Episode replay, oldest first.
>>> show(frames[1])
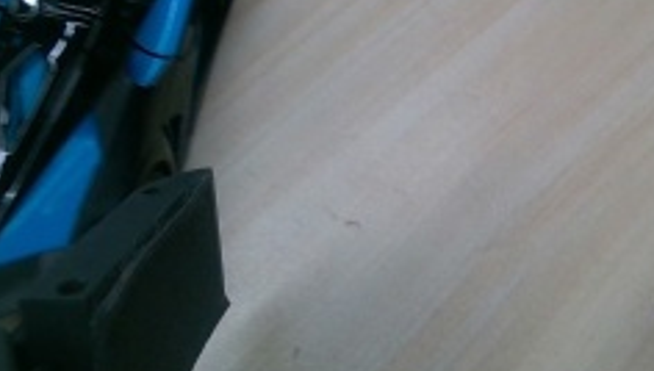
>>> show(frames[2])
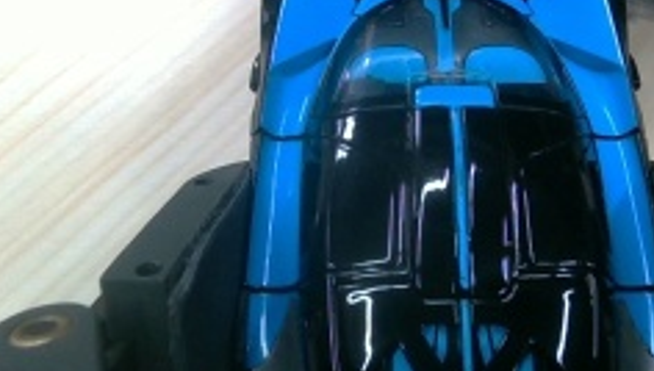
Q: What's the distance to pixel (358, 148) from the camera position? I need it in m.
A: Pixel (358, 148) lies at roughly 0.080m from the camera.
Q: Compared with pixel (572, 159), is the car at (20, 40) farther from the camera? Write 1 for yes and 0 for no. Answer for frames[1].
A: 0
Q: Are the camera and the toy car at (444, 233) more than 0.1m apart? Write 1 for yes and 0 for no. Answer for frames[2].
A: 0
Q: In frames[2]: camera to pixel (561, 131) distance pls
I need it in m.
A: Pixel (561, 131) sits 0.079m from the camera.
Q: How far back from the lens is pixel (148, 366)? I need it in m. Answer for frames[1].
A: The depth at pixel (148, 366) is 0.072m.
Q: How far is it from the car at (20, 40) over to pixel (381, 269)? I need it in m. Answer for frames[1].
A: In the real scene, the car at (20, 40) and pixel (381, 269) are separated by 0.091m, point to point.
